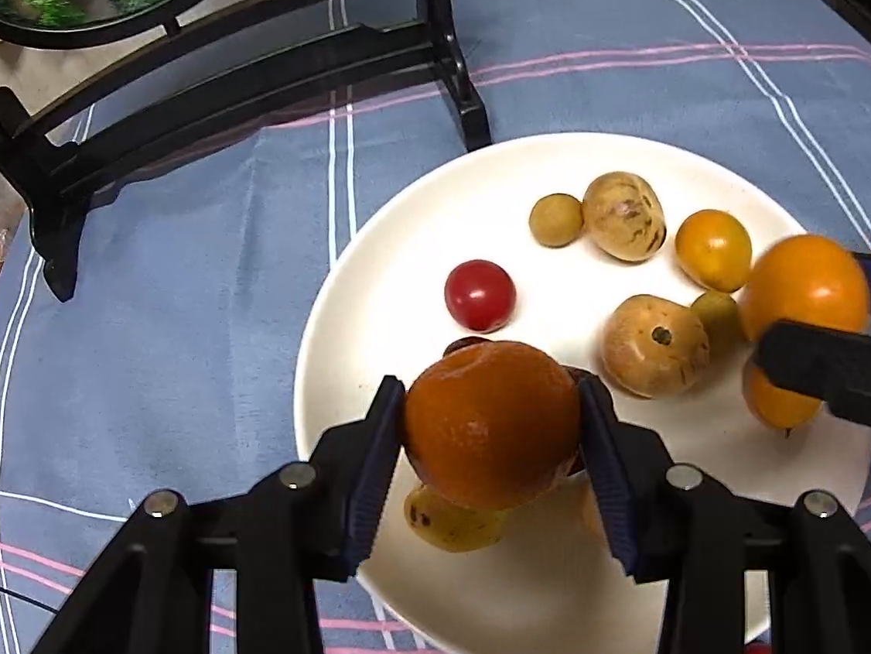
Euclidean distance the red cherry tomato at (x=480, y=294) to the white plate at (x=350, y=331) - 6 cm
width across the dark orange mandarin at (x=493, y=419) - 4 cm
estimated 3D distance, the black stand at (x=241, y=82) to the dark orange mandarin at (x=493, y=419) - 30 cm
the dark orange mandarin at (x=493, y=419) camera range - 10 cm
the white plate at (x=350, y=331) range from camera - 20 cm
